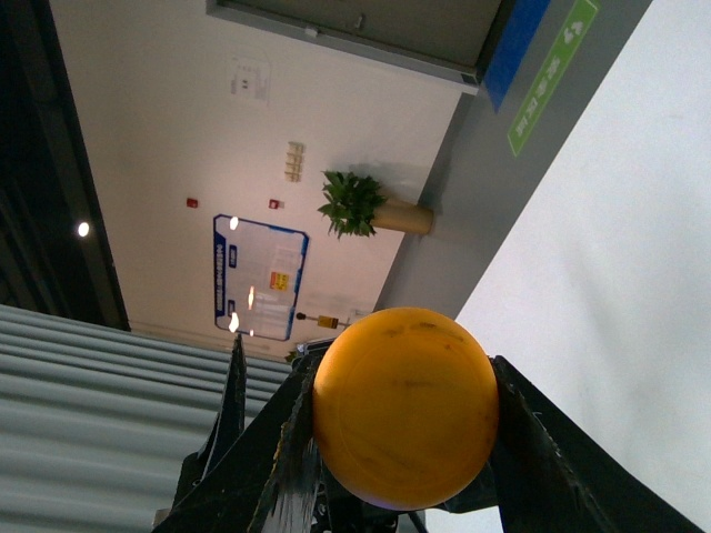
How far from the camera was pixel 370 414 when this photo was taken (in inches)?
3.26

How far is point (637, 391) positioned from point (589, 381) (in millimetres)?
55

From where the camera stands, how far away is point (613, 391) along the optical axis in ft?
1.15

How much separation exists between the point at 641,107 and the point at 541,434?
0.42m

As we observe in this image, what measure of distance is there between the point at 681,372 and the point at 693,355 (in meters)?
0.01

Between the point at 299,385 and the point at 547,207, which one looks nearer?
the point at 299,385

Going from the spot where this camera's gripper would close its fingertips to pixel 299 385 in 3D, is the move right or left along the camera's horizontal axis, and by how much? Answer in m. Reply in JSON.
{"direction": "left", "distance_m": 0.019}

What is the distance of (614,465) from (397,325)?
42 mm

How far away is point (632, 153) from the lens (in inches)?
15.16

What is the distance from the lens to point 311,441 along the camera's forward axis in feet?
0.29

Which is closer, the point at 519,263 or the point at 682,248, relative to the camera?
the point at 682,248

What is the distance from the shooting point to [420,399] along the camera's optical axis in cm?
8.3

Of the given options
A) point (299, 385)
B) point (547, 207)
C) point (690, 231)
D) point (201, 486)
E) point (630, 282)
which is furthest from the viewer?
point (547, 207)

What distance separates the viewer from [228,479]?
0.206 ft

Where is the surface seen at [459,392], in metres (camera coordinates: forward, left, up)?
(0.084, -0.020, -0.023)

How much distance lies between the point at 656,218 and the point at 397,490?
35.5cm

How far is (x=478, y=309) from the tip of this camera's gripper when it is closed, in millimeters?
588

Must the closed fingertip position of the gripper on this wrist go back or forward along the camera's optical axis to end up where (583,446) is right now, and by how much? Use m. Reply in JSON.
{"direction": "back", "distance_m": 0.031}

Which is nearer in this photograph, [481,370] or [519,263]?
[481,370]

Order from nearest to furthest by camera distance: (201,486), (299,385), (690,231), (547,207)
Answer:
(201,486), (299,385), (690,231), (547,207)

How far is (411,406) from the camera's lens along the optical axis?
3.27 inches

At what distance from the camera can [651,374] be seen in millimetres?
317

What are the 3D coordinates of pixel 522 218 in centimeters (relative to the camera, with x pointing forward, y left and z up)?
(57.6, -21.7, 7.0)

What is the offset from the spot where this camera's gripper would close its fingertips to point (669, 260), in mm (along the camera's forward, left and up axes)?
(221, -222, 31)

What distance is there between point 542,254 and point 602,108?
0.536 feet

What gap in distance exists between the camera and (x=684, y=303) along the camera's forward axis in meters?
0.30

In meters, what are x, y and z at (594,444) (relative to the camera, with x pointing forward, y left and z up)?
(0.071, -0.039, -0.028)
